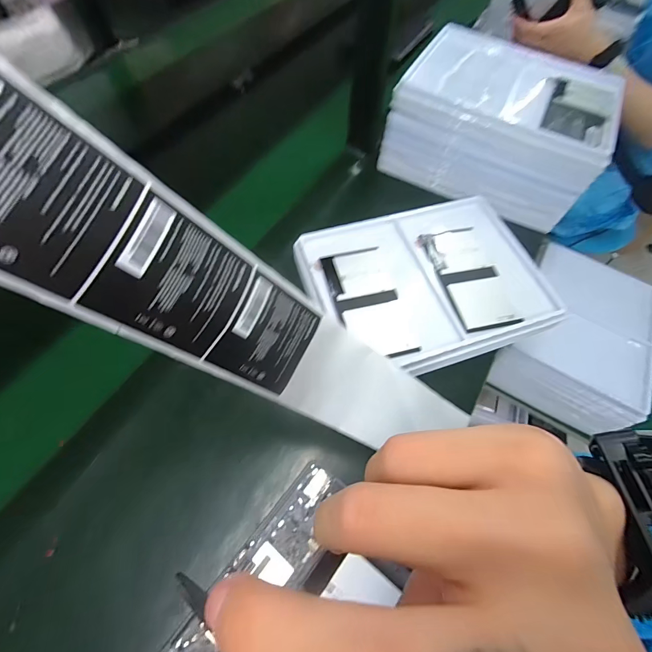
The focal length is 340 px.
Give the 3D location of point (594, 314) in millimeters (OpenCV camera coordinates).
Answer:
(531, -22, 672)

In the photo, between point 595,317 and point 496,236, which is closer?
point 496,236

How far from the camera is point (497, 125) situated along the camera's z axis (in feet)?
1.700

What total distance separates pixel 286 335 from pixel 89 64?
948 mm

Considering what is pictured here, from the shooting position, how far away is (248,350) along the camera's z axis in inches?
10.19

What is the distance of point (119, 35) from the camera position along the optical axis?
0.834m

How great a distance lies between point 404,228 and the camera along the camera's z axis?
0.536m

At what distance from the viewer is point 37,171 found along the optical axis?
16.0cm

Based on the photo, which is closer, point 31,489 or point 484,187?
point 31,489

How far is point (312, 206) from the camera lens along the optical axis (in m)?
0.579

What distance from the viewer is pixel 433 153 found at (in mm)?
592

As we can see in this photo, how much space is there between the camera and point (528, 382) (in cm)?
63.2

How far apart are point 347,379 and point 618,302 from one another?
639 mm

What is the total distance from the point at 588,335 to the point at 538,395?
0.152m

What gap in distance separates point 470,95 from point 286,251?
374 millimetres

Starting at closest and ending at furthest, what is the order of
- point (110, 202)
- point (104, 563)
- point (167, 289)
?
point (110, 202)
point (167, 289)
point (104, 563)

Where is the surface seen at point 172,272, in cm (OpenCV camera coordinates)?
(-9.1, -3.2, 20.8)

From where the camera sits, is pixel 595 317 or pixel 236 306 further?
pixel 595 317

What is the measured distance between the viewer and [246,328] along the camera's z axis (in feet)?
0.826

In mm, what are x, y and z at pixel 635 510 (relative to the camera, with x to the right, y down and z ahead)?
(124, 74, 135)

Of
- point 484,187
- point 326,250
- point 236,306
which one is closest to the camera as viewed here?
point 236,306

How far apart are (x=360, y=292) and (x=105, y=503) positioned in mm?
387

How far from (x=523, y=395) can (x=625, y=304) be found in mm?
263
